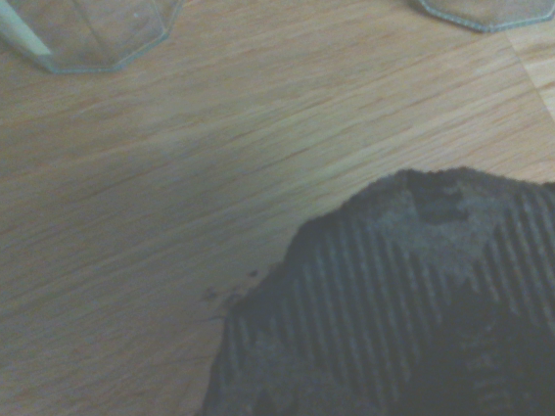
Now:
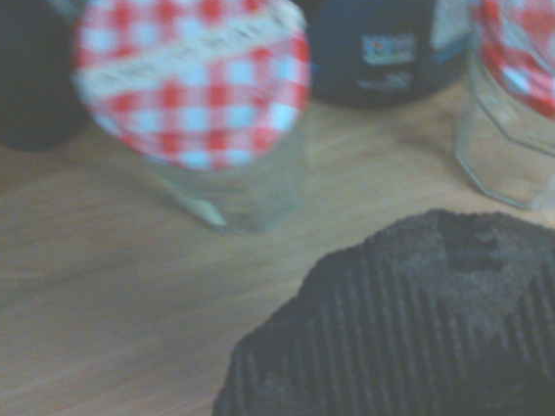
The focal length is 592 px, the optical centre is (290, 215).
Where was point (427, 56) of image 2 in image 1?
out of view
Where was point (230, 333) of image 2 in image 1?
[65, 214]
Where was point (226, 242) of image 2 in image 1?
[63, 87]
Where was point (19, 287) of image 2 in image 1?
out of view
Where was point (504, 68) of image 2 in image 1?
out of view
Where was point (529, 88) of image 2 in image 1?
out of view
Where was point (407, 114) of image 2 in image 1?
out of view
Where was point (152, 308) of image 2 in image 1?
out of view
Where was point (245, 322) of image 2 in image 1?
[87, 199]
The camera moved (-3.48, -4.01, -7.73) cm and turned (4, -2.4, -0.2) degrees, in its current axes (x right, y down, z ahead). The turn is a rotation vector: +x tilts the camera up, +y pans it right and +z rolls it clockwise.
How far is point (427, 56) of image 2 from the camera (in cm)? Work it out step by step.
Match in image 1: out of view, so can't triangulate
Estimated depth: about 24.7 cm
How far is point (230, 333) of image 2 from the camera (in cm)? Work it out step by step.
Match in image 1: (65, 214)
Lens distortion: small
Without the rotation = (65, 214) rotated by (-4, 2.4, 0.2) degrees = (92, 254)
Disparity in x = 92 - 230 = -138 px
Pixels from centre = 92 - 290 = -198 px
Depth = (focal length * move right - pixels from centre * move ahead) / disparity = (592 * (-3.48) - (-198) * (-7.73)) / (-138) = (-2060.16 - 1530.54) / (-138) = -3590.7 / (-138) = 26.0 cm
